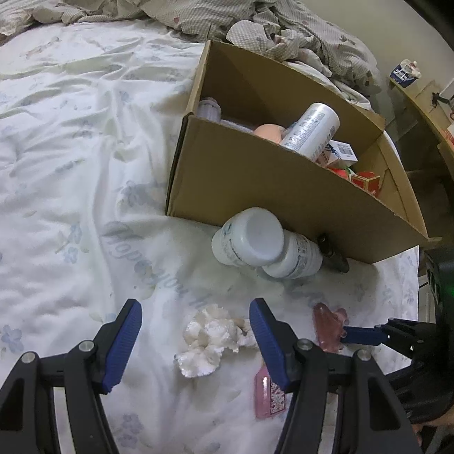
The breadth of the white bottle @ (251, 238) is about 0.036 m.
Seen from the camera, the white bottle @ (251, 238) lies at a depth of 0.129 m.
